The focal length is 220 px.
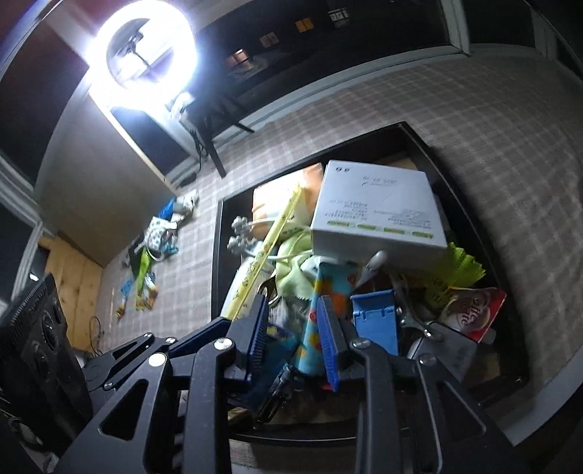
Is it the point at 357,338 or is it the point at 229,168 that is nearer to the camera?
the point at 357,338

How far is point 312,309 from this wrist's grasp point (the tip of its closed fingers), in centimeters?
6.8

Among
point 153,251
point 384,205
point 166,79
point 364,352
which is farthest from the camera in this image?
point 153,251

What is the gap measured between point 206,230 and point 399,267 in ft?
1.185

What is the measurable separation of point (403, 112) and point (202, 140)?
16.78 inches

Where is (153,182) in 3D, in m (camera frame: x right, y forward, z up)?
(-0.359, 0.476, 0.151)

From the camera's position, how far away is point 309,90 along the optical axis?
48.5cm

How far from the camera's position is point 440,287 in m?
0.168

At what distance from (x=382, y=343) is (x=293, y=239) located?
5.98 inches

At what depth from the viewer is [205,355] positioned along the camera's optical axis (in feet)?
0.227

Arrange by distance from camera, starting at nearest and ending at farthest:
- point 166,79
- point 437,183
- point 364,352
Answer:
1. point 364,352
2. point 437,183
3. point 166,79

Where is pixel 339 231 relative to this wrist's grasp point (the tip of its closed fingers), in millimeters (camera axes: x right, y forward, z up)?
(35, 48, 45)

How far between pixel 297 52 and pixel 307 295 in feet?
1.861

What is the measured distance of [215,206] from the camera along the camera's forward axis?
44.1 cm

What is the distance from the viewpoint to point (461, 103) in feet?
0.936

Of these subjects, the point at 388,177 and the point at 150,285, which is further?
the point at 150,285

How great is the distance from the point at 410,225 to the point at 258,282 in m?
0.163

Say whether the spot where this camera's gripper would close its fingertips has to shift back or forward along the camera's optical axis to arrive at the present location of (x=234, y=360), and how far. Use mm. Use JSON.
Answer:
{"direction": "back", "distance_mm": 57}

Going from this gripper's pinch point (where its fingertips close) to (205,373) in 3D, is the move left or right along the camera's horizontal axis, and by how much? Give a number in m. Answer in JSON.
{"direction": "left", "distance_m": 0.030}

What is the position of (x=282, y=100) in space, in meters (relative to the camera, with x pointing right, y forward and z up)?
(-0.033, 0.509, 0.377)

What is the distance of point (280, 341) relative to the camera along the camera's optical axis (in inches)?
7.83

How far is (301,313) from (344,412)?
12.5 centimetres

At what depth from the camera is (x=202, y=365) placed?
0.208 feet

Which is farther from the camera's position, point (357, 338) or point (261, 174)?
point (261, 174)

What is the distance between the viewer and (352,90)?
1.431 feet

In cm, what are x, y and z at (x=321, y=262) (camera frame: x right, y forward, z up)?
(2.5, 20.3, -1.9)

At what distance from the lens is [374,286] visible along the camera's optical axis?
0.181 metres
